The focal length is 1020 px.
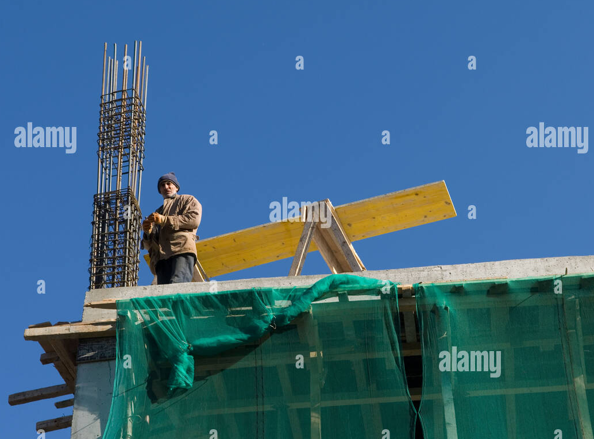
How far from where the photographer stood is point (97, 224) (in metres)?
22.1

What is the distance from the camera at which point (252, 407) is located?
39.9ft

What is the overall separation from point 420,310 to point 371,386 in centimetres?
111

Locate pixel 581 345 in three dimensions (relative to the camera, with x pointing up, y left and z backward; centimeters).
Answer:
(-149, -336, -1201)

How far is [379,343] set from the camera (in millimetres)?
12220

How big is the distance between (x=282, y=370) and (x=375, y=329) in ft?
4.05

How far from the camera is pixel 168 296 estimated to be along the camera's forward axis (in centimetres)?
1280

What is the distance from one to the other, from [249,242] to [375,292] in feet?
15.0

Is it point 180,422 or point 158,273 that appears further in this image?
point 158,273

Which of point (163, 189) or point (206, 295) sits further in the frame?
point (163, 189)

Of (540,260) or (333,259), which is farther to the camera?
(333,259)

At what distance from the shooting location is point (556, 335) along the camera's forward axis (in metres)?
12.1

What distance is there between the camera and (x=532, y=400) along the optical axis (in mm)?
11780

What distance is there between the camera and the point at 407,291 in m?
12.5

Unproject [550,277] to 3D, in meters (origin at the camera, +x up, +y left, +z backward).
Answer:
(-0.70, -3.05, -12.28)

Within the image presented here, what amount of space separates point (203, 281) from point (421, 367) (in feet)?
13.0

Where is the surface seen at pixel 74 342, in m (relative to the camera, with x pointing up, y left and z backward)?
(-1.61, 2.93, -13.37)

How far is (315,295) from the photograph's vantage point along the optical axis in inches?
491

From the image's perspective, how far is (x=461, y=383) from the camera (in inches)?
470

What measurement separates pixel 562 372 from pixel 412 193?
14.5 ft

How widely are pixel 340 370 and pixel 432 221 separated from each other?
4392 mm
